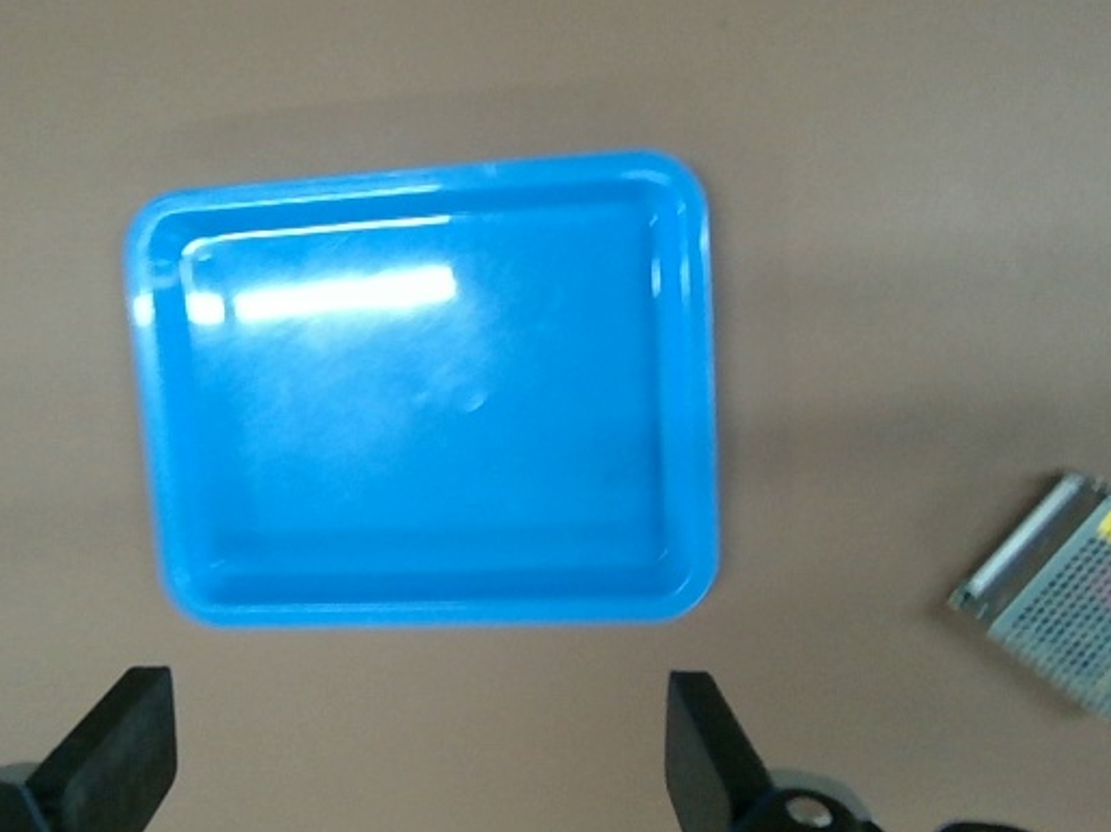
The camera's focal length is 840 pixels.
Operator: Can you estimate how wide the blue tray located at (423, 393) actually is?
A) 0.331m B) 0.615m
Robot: A)
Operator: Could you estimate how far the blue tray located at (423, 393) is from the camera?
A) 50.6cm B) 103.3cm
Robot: A)
